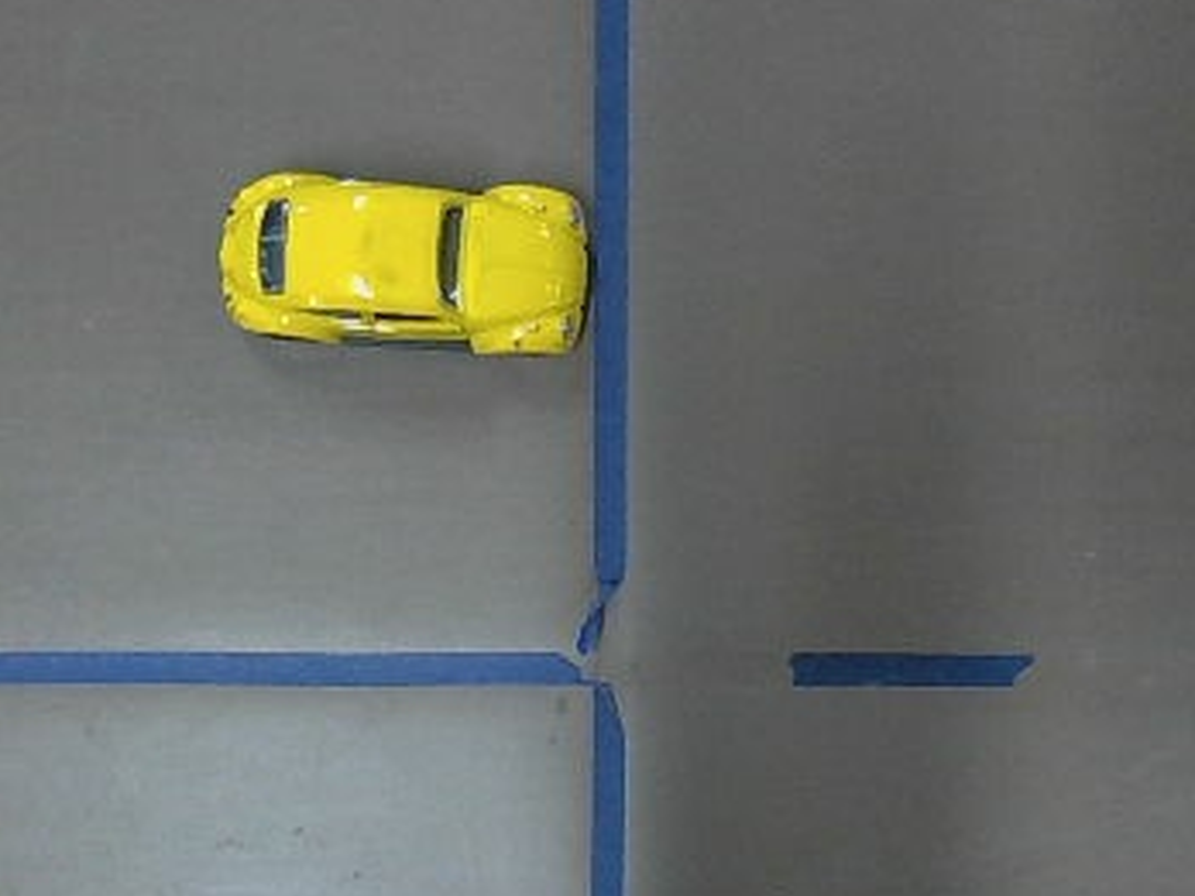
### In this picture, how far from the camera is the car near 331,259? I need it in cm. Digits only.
44.2

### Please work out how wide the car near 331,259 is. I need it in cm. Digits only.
4.3

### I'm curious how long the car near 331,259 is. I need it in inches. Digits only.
4.1

